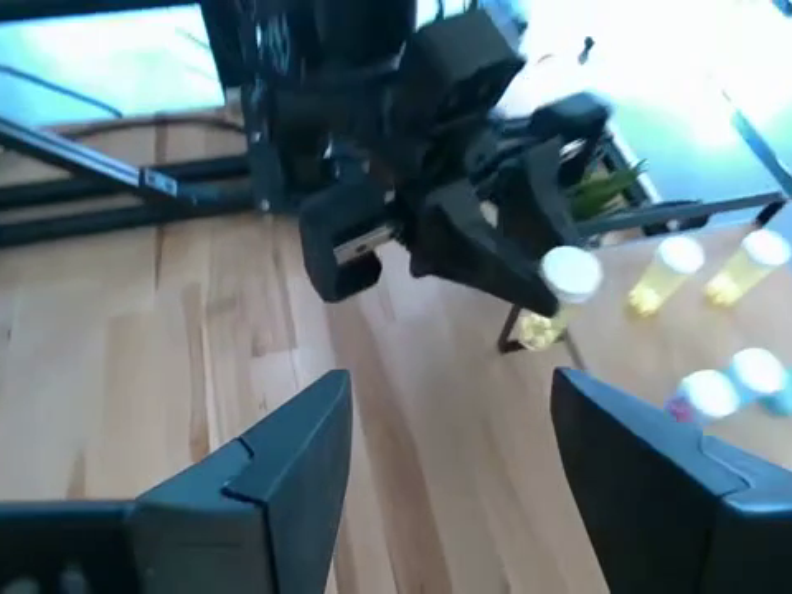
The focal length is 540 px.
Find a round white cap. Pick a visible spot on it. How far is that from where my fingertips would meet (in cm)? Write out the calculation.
Where the fingertips would meet: pixel (462, 388), depth: about 10.9 cm
Round white cap: pixel (764, 245), depth: about 34.5 cm
Forward = object depth - fingertip depth = 34.5 - 10.9 = 23.6 cm
Right of the fingertips: about 22.0 cm
Down from the fingertips: about -5.2 cm
Straight-line distance = sqrt(forward^2 + right^2 + down^2) = sqrt(23.6^2 + 22.0^2 + (-5.2)^2) = 32.7 cm
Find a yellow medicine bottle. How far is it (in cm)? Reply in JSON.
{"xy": [570, 266], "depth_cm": 26.3}
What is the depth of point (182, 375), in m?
0.49
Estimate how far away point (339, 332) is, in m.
0.53
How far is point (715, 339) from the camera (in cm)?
37.8
